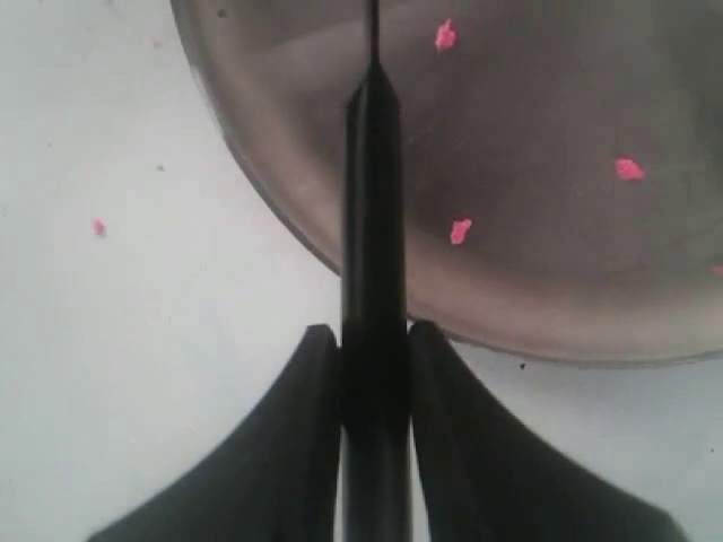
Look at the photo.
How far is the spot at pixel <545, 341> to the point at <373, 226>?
8.6 cm.
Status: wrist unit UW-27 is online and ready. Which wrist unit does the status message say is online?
UW-27
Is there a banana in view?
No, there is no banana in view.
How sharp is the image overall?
It is rather soft, with the dark gripper fingers in the foreground looking blurry.
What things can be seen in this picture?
Round greyish dish, pink bits, long dark object, dark gripper fingers, pale surface
